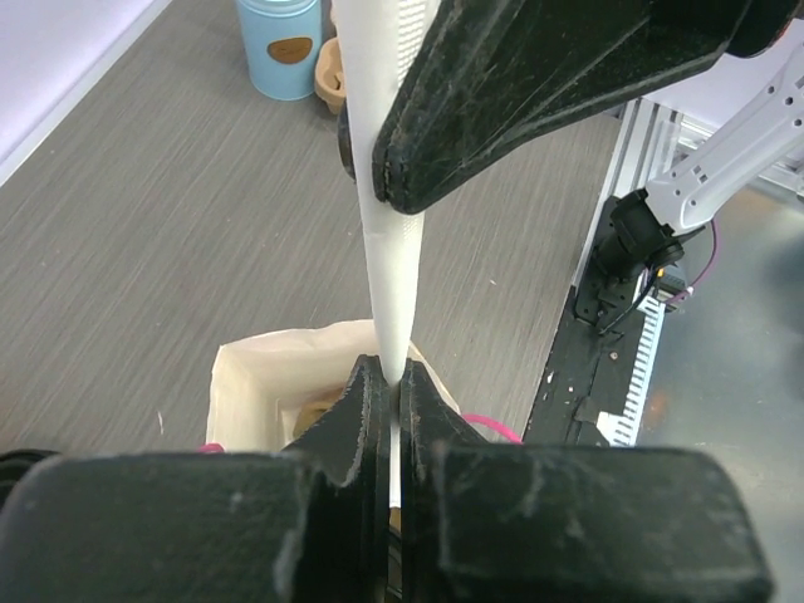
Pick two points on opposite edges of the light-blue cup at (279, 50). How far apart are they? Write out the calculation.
Real span ≈ 9.4 cm
Endpoints: (245, 50), (318, 50)
Apparent span = 318 − 245 = 73 px
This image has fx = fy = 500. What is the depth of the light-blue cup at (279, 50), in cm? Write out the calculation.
Depth = focal length × real span / apparent span = 500 × 9.4 / 73 = 64.4 cm
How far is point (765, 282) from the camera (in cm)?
68.7
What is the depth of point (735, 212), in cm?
72.4
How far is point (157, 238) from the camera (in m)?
0.600
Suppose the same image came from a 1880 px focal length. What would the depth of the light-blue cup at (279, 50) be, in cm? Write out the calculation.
Depth = focal length × real span / apparent span = 1880 × 9.4 / 73 = 242.1 cm
